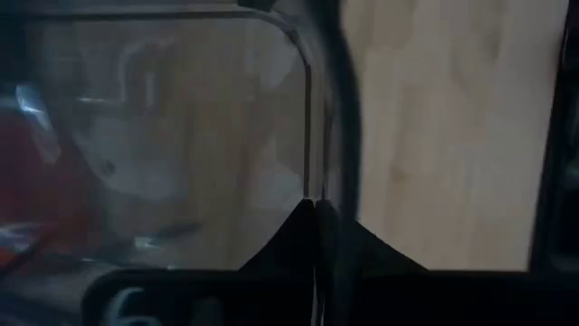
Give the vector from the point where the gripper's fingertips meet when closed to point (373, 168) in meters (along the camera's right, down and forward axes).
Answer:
(0.086, -0.016, 0.237)

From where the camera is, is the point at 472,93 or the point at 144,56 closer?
the point at 472,93

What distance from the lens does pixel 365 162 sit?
349 mm

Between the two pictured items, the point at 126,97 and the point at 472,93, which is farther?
the point at 126,97

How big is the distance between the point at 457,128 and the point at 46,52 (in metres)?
0.497

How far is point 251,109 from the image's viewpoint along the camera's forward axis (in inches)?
14.71

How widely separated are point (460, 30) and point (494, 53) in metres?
0.044

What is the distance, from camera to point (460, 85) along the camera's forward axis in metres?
0.326

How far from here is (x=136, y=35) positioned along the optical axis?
0.362 meters

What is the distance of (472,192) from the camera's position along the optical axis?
1.067 feet

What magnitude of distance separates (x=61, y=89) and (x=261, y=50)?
0.254 metres

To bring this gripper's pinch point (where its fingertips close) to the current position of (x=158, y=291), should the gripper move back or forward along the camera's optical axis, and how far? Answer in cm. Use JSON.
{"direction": "back", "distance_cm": 7.6}

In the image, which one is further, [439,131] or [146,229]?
[146,229]

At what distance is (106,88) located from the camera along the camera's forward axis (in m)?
0.367

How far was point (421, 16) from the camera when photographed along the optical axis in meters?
0.333

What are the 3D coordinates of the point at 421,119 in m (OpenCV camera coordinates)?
(0.149, -0.054, 0.335)

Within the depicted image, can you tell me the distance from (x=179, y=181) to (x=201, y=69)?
0.483ft

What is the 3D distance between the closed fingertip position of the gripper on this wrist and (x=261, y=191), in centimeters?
27.6

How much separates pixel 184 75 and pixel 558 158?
43.8 centimetres

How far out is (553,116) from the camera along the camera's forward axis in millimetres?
307

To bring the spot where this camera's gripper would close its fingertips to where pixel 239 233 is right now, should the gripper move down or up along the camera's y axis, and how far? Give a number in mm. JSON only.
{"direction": "down", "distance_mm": 69}

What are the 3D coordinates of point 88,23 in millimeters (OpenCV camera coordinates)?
(-249, -175, 355)

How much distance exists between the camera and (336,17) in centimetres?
35.3

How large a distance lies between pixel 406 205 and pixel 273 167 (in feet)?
0.548

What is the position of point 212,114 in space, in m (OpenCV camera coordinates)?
(-0.102, -0.066, 0.376)
